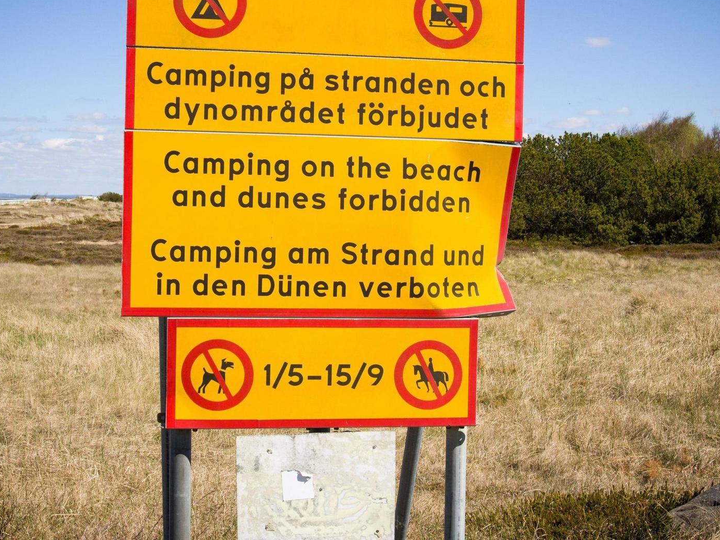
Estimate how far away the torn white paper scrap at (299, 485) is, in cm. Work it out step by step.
Opposite edges: (282, 485), (313, 485)
Actual size ≈ 11.5 cm
Size in pixels = 313 - 282 = 31 px
Focal length ≈ 670 px
Distance = focal length × actual size / size in pixels = 670 × 11.5 / 31 = 248.5 cm
